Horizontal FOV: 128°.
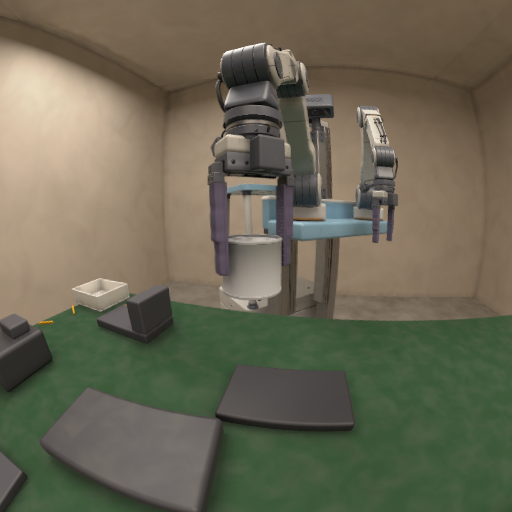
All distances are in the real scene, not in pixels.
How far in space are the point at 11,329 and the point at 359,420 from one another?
0.708 meters

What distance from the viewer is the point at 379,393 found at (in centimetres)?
32.8

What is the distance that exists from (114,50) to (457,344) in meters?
3.438

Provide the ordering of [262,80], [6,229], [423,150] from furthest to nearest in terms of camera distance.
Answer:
[423,150]
[6,229]
[262,80]

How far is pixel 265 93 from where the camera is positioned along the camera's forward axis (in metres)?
0.202

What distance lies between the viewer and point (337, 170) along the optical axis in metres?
2.429

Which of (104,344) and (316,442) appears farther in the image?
(104,344)

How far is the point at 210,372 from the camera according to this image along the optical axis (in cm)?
42.4

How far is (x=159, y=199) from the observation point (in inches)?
118.44

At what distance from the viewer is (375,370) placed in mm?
395

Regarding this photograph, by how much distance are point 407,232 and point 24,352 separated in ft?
10.332

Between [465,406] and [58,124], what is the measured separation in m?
2.881

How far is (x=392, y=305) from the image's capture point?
2.275 meters

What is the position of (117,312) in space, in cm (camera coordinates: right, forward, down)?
(-43.5, 61.1, 17.7)

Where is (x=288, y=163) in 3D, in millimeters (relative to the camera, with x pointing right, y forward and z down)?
(38, 247, -107)

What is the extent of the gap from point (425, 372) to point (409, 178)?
2639 mm

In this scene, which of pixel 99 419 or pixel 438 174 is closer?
pixel 99 419

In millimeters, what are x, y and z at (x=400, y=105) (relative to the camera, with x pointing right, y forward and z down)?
(1801, 2006, -1876)

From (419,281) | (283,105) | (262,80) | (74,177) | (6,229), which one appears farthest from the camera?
(419,281)

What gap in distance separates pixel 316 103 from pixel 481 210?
3030 millimetres

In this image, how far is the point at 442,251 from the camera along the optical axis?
87.70 inches

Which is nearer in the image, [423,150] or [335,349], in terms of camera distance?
[335,349]

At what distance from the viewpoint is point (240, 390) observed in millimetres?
348
